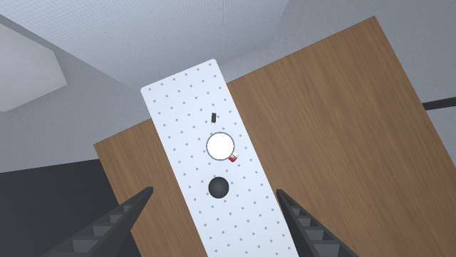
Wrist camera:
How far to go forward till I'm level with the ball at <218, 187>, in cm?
29.1 cm.
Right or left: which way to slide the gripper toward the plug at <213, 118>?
Left.
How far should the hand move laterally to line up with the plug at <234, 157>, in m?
Right 0.028 m.
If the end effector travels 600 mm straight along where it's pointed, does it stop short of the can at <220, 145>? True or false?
False.
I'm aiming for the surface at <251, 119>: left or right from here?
Right.
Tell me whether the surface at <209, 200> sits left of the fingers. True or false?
True.
